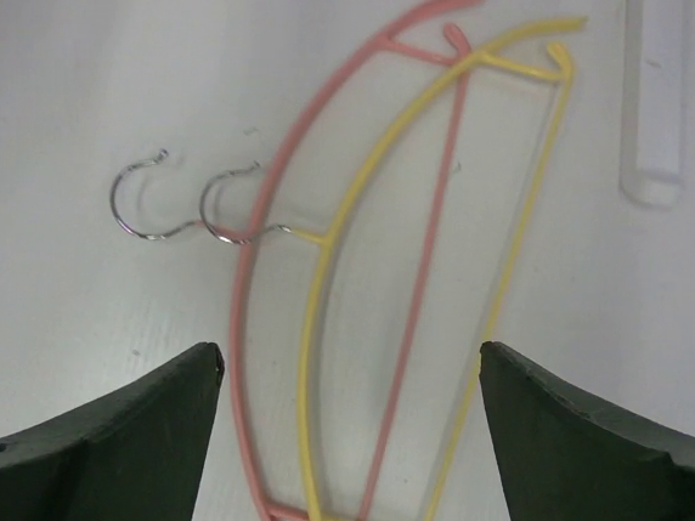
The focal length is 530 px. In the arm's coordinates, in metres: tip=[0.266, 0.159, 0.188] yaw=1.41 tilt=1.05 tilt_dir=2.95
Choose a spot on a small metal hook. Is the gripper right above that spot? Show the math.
Small metal hook: at (157, 158)
Where the gripper would land: (334, 367)
Error right in the image ~ -0.115 m
Error up in the image ~ 0.132 m
Image right, in the arm's axes = (cos(yaw), sin(yaw)) = (cos(1.41), sin(1.41)) = (0.160, 0.987)
Image up, in the arm's axes = (-sin(yaw), cos(yaw)) = (-0.987, 0.160)
Move = error right * image right + error up * image up = -0.115 * (0.160, 0.987) + 0.132 * (-0.987, 0.160) = (-0.149, -0.092) m
Goal = tip + move = (0.266, 0.159) + (-0.149, -0.092) = (0.117, 0.067) m
Length of the move = sqrt((-0.149)**2 + (-0.092)**2) = 0.175 m
Lined up (within 0.02 m)? 0.175 >= 0.02, so no
